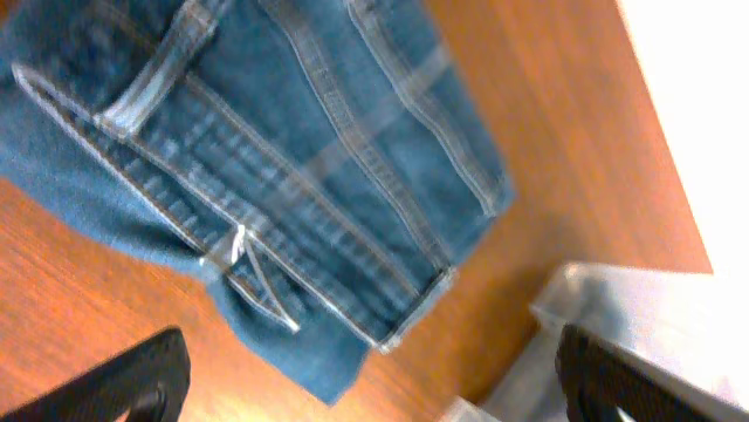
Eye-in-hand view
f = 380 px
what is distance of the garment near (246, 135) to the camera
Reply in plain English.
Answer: The garment near (246, 135) has a depth from the camera of 0.178 meters.
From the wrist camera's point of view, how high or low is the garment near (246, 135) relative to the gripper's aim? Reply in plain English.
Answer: In the end effector frame, the vertical misalignment between the approach axis and the garment near (246, 135) is 0.026 meters up.
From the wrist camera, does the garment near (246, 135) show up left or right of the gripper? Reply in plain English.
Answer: To bring the tool in line with the garment near (246, 135), nudge it left.
